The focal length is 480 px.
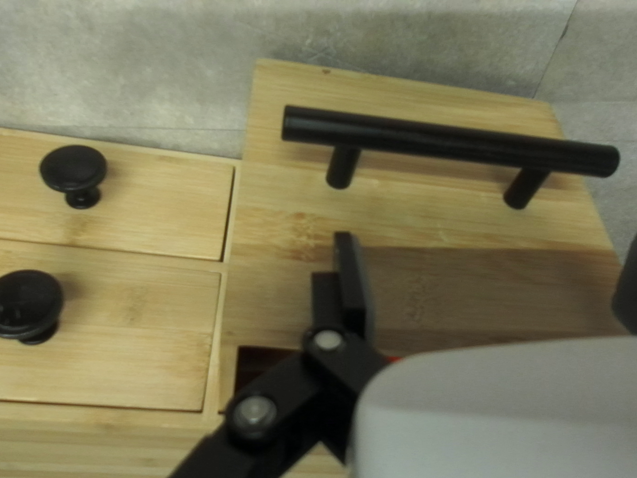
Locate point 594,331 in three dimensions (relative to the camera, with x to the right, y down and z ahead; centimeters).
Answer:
(8.9, 3.0, 15.5)

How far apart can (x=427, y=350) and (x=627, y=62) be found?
19.7 centimetres

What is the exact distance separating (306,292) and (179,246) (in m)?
0.112

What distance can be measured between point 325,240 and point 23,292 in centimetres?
12.3

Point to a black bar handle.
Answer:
(453, 144)

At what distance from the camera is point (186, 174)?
0.273 m

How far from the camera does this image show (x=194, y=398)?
0.195 m

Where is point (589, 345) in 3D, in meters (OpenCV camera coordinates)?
(0.047, 0.018, 0.082)

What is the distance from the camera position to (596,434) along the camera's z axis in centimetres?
6.7

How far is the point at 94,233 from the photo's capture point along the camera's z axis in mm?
234

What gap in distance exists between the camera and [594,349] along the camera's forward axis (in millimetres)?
81

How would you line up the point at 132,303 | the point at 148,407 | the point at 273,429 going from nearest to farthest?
the point at 273,429 → the point at 148,407 → the point at 132,303

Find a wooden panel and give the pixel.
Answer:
[425, 221]

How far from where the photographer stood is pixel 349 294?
0.382ft

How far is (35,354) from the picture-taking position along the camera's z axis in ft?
0.636

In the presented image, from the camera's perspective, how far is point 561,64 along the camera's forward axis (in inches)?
9.54

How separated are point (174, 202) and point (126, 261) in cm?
4.5

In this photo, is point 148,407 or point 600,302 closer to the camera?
point 600,302

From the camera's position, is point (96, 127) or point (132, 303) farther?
point (96, 127)
